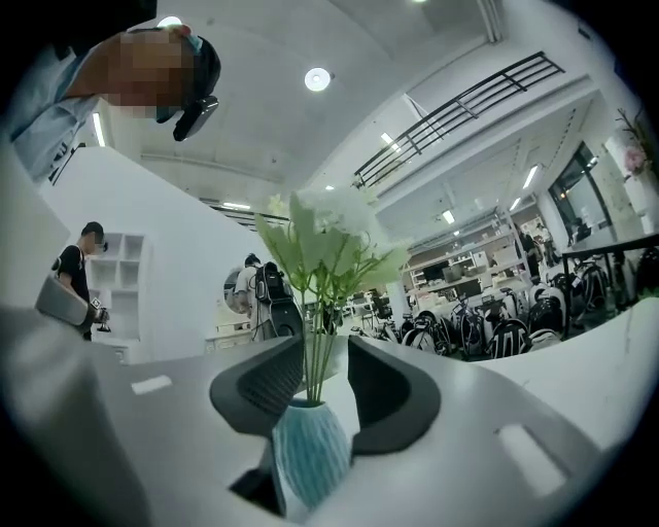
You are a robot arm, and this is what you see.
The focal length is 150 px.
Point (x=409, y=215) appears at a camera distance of 3.42 meters.
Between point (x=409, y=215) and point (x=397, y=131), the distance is 3.21 meters.
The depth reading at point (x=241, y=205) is 6.59 meters.
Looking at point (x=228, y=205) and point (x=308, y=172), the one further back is point (x=228, y=205).
